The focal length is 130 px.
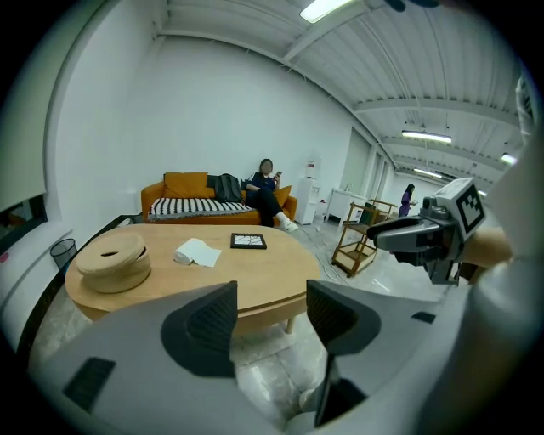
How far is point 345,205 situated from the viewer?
253.9cm

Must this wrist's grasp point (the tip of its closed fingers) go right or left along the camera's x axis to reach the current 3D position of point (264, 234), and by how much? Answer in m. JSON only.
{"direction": "left", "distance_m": 0.047}

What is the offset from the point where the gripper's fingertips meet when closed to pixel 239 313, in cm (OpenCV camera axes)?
(-8.7, 17.4, 15.1)

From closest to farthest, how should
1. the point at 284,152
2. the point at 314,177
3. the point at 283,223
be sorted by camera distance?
the point at 283,223 < the point at 284,152 < the point at 314,177

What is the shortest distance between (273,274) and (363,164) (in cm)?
430.1

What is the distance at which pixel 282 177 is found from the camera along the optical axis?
207.4cm

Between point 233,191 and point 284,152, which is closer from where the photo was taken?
point 233,191

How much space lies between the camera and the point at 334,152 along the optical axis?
239.4 centimetres

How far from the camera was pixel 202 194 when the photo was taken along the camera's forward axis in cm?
137.0

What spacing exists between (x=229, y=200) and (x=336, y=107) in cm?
286.5

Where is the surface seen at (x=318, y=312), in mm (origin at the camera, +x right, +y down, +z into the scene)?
(32, 65, 74)

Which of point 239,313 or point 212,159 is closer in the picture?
point 239,313

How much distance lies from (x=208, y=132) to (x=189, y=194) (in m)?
0.847

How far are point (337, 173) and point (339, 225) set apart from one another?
1.183 meters

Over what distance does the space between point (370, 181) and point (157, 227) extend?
17.539 feet

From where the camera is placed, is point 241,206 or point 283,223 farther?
point 241,206

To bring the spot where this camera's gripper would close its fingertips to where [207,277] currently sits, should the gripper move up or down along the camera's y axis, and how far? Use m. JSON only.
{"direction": "down", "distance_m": 0.115}

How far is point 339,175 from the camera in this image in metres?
2.710

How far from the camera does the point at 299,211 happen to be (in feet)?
7.603

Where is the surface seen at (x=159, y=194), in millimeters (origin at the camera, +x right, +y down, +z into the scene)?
(-1158, -257, 1054)

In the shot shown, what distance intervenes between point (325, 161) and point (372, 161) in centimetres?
233.0

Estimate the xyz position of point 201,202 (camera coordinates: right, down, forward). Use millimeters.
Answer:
(-734, -173, 1234)

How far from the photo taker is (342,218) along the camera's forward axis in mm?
2616

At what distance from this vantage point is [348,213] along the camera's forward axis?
2.607 meters

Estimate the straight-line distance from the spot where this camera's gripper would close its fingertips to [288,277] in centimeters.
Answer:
32.2

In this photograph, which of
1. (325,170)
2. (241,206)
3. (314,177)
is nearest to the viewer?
(241,206)

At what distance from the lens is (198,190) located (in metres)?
1.351
